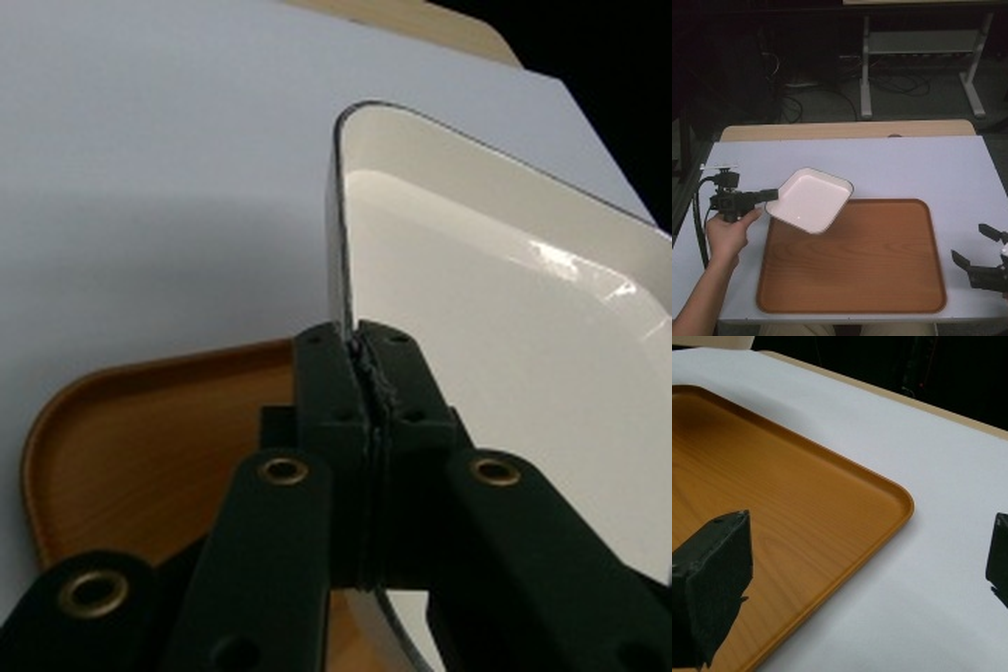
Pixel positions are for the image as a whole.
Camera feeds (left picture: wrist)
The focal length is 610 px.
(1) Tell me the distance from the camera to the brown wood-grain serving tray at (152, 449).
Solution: approximately 191 millimeters
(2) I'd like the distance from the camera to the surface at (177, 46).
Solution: approximately 299 millimeters
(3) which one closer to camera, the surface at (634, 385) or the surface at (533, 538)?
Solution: the surface at (533, 538)
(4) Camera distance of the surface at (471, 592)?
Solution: approximately 66 millimeters
